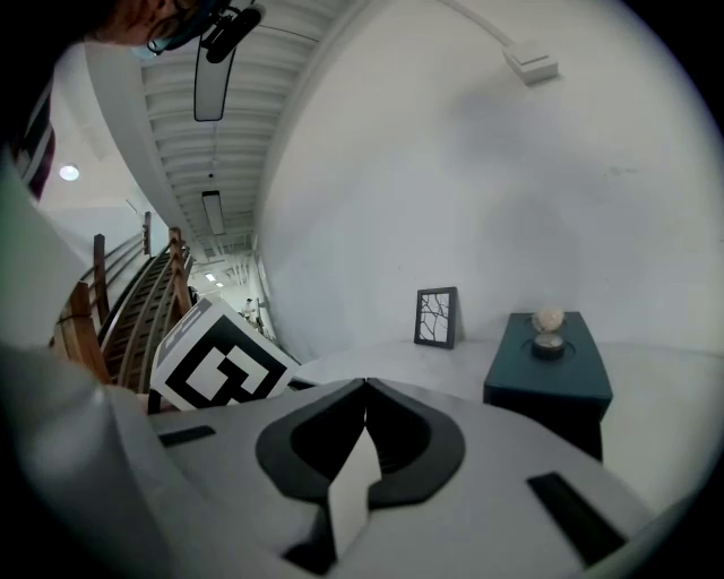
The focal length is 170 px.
<question>what depth is pixel (317, 297) at
In millimetres, please. Return JSON.</question>
<answer>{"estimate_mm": 1082}</answer>
<question>Distance of pixel (252, 175) from the lens in millimetres? Return JSON.</question>
<answer>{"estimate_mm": 1703}</answer>
<question>farther from camera: pixel (204, 275) than pixel (372, 297)? Return JSON.</question>
<answer>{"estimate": true}</answer>
<question>What is the depth value of pixel (238, 238) in millimetres? Return JSON.</question>
<answer>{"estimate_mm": 3055}</answer>
